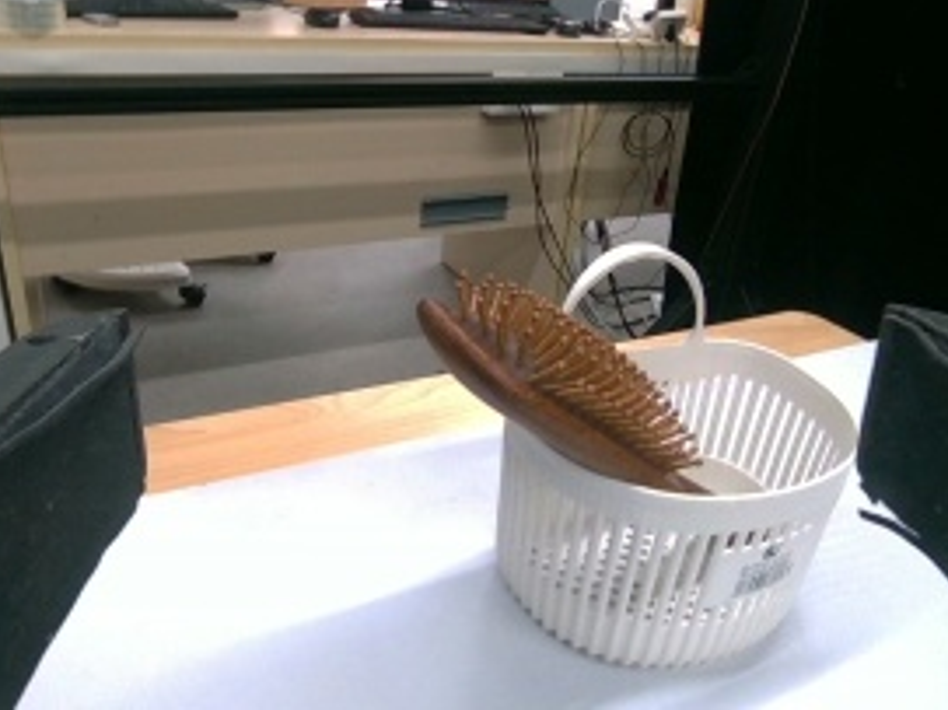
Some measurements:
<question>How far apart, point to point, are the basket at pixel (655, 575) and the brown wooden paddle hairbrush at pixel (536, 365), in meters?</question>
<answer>0.109</answer>
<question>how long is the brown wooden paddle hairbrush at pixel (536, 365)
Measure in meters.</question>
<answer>0.112</answer>
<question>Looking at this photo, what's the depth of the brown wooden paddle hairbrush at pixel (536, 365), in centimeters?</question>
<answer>26.6</answer>
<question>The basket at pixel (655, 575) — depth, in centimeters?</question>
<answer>30.2</answer>
